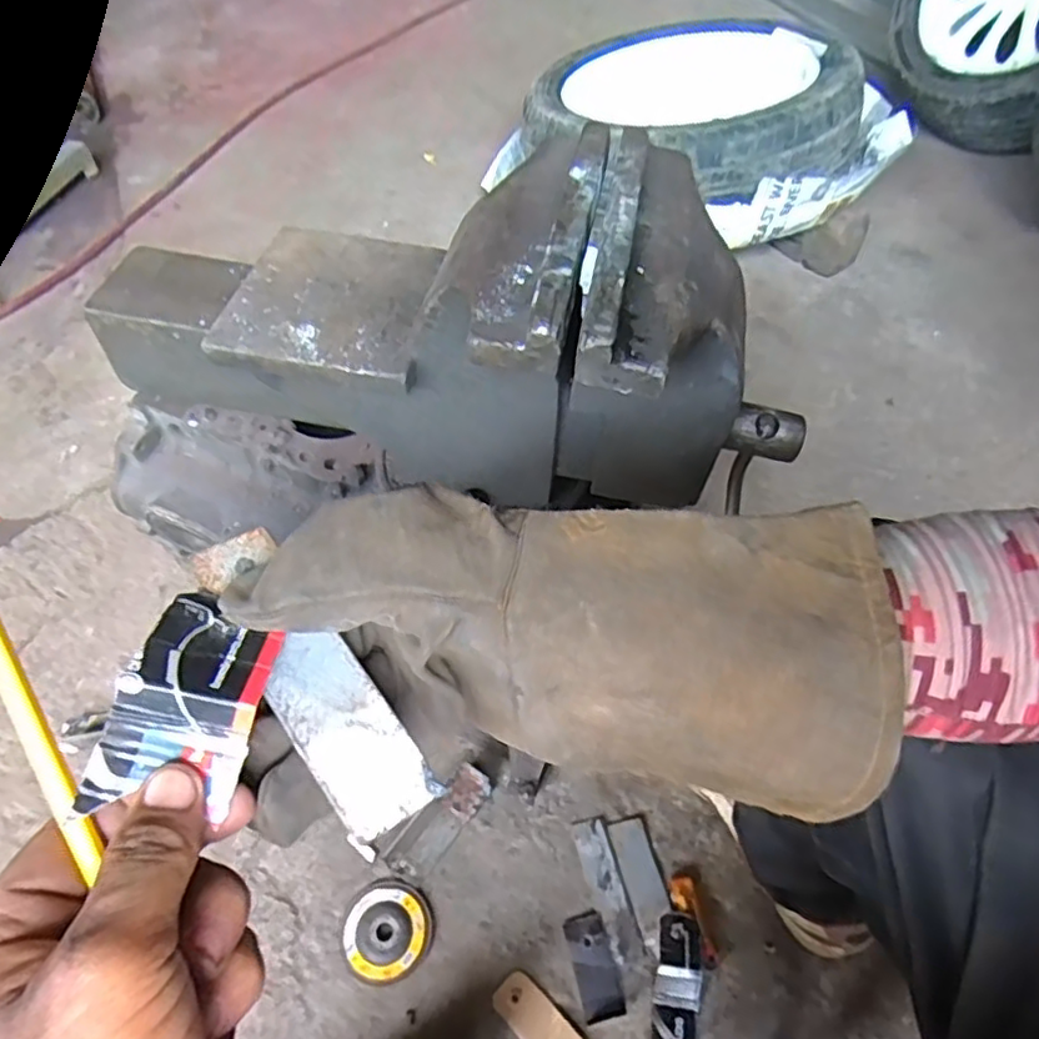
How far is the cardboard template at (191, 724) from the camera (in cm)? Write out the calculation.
Edge pixels: (181, 593), (110, 804)
Physical size ≈ 7.4 cm
Size in pixels = √((181 − 110)² + (804 − 593)²) = 223 px
Focal length ≈ 710 px
Depth = focal length × physical size / size in pixels = 710 × 7.4 / 223 = 23.6 cm
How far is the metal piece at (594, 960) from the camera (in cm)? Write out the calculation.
Edge pixels: (581, 913), (608, 1020)
Physical size ≈ 10.2 cm
Size in pixels = √((608 − 581)² + (1020 − 913)²) = 110 px
Depth = focal length × physical size / size in pixels = 710 × 10.2 / 110 = 65.8 cm
